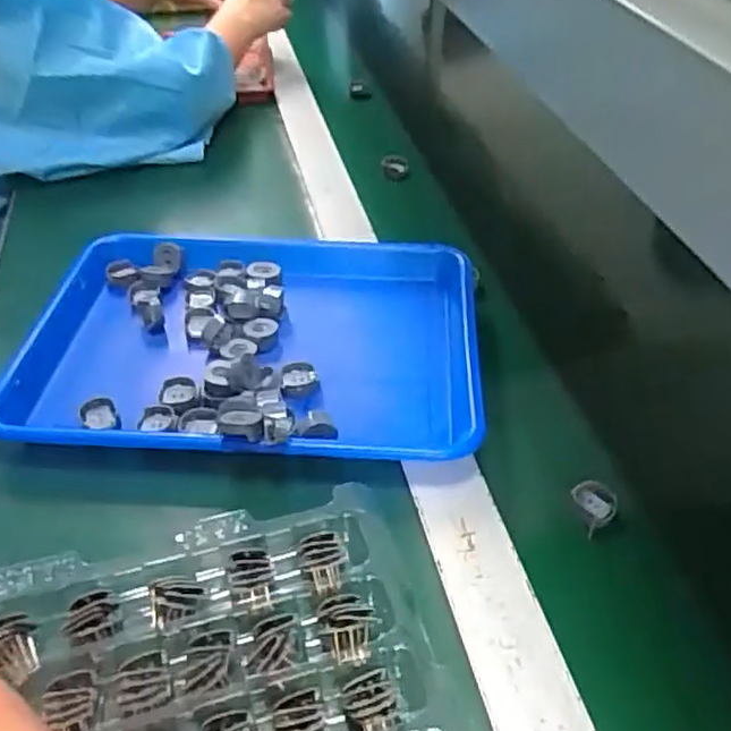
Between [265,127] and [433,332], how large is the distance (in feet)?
1.419

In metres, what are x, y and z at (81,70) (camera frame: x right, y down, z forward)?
(-0.291, -0.302, 0.777)

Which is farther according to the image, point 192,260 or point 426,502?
point 192,260

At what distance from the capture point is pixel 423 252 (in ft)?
2.159

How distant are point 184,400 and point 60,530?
0.115 meters

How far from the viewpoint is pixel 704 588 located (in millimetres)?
514

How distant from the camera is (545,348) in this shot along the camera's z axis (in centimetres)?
63.1

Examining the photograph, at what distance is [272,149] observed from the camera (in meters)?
0.859

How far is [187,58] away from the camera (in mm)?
811

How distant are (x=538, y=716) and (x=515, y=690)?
1.7cm

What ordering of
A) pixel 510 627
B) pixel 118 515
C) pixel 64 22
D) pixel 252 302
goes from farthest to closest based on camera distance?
pixel 64 22
pixel 252 302
pixel 118 515
pixel 510 627

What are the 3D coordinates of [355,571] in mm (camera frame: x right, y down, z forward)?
(-5, 113, 410)

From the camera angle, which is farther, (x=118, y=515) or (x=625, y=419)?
(x=625, y=419)

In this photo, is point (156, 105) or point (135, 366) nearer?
point (135, 366)

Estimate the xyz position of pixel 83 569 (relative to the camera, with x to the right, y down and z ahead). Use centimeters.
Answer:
(-15.2, 11.0, 40.7)

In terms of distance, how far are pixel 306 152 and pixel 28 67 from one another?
1.105 feet

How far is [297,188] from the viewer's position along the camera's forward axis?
2.675ft

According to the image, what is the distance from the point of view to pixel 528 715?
0.378m

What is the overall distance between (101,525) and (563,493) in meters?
0.329

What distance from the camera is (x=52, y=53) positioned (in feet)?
2.480

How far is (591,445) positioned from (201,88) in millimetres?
571

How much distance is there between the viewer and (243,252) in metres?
0.666

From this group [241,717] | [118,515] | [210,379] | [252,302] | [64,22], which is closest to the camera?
[241,717]
